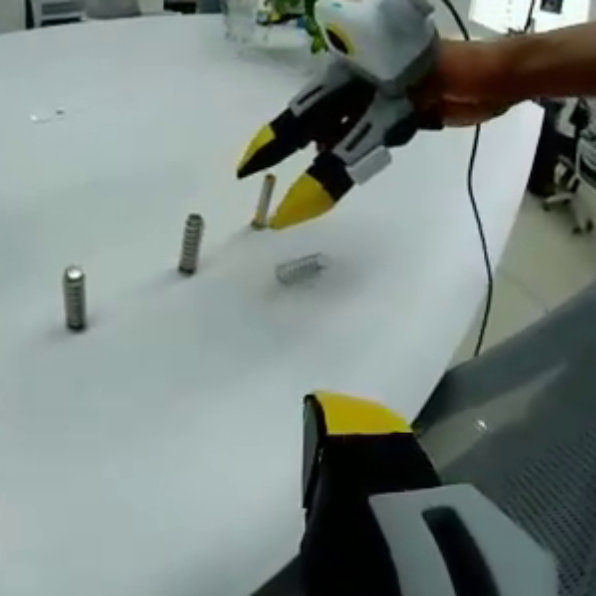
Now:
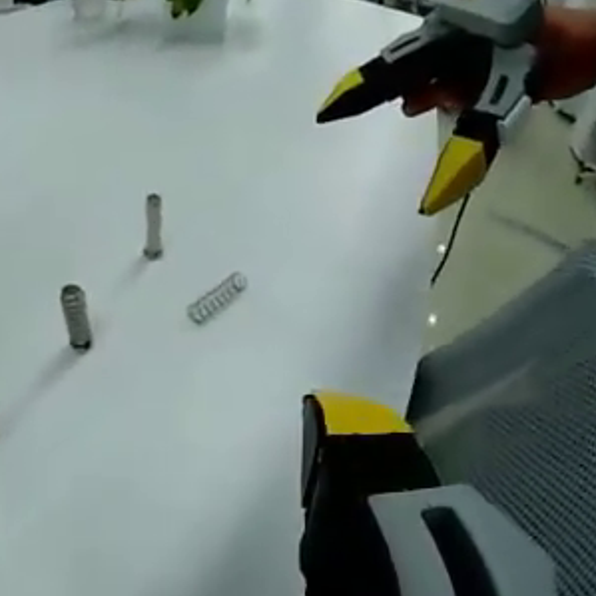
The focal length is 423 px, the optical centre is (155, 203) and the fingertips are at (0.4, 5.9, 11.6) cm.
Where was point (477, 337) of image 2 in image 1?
[497, 351]
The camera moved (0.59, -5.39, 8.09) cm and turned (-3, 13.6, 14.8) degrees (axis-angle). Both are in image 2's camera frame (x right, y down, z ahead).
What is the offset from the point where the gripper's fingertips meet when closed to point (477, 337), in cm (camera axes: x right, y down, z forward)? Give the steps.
Same point in image 1: (497, 351)
Lens distortion: too large to triangulate
Depth by eye ~ 21.6 cm
Right of the camera ~ 22.0 cm
Down from the camera ~ 9.2 cm
From the fingertips = (right, down, depth) - fingertips = (22.0, 9.2, 21.6) - (0.4, 5.9, 11.6) = (21.6, 3.3, 10.0) cm
Would closing now pinch that exact spot? no
